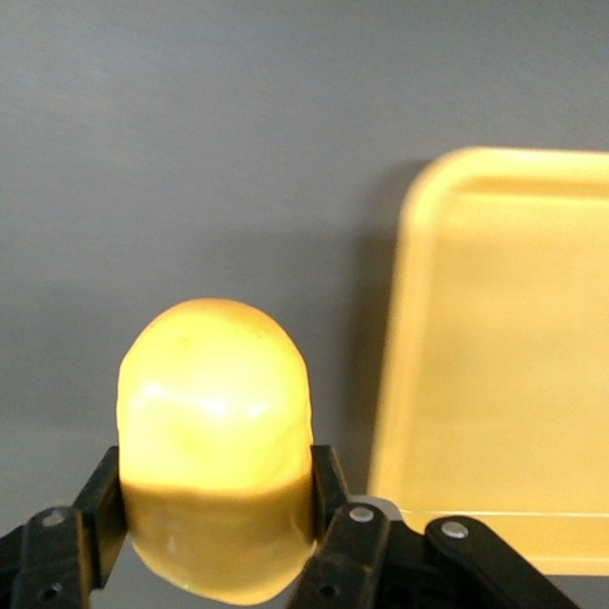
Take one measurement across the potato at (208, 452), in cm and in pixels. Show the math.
Actual span ≈ 5.3 cm
Opposite edges: (119, 454), (310, 451)
Span in pixels = √((310 − 119)² + (454 − 451)²) = 191 px
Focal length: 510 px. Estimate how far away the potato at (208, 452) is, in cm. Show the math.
Distance from the camera = focal length × actual span ÷ span in pixels = 510 × 5.3 ÷ 191 = 14.2 cm
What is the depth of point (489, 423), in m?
0.320
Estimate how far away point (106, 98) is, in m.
0.266
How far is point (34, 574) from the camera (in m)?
0.090
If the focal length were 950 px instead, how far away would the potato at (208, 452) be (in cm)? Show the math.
Distance from the camera = focal length × actual span ÷ span in pixels = 950 × 5.3 ÷ 191 = 26.4 cm
